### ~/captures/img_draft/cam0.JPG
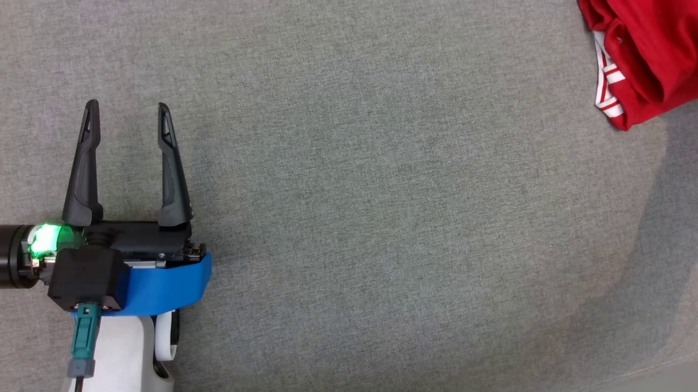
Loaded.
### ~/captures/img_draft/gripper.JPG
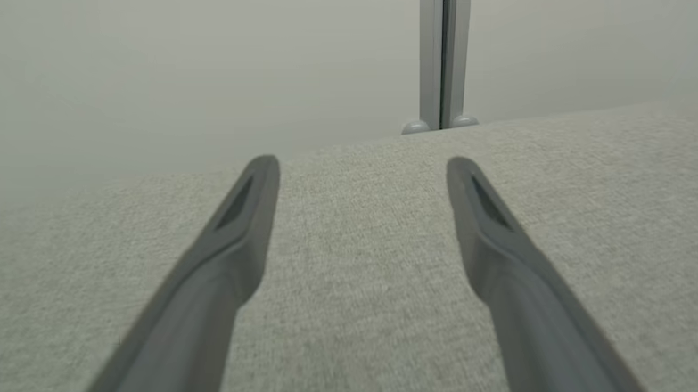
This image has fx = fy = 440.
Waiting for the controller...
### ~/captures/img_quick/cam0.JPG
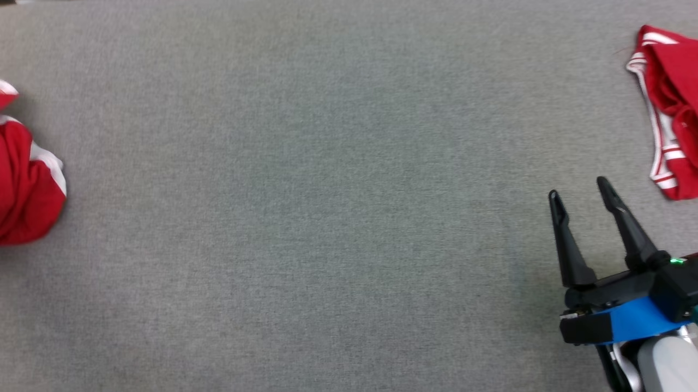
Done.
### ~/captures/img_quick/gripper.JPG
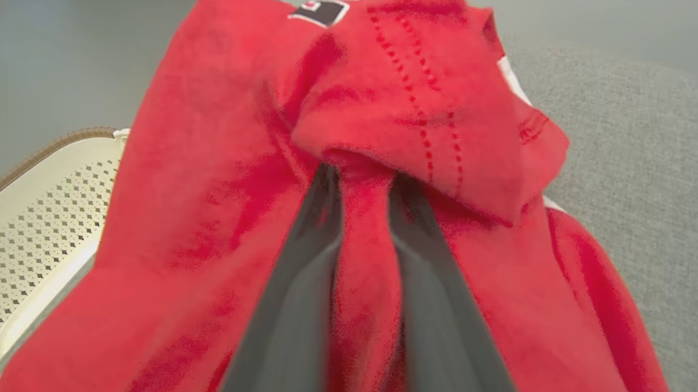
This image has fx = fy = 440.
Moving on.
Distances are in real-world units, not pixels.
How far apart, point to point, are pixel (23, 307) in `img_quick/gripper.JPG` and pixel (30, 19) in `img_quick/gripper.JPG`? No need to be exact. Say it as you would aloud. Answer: Twenty-nine inches.
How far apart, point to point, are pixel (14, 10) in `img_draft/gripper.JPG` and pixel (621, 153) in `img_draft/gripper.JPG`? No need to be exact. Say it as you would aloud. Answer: Twenty-two inches.
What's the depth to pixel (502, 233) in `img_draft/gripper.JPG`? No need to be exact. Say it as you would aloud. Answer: Three inches.
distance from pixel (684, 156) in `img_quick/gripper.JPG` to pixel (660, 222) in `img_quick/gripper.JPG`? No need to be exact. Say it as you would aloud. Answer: Two inches.
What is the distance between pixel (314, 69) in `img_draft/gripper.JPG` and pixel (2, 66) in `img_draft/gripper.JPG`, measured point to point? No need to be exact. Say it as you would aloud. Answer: Thirteen inches.
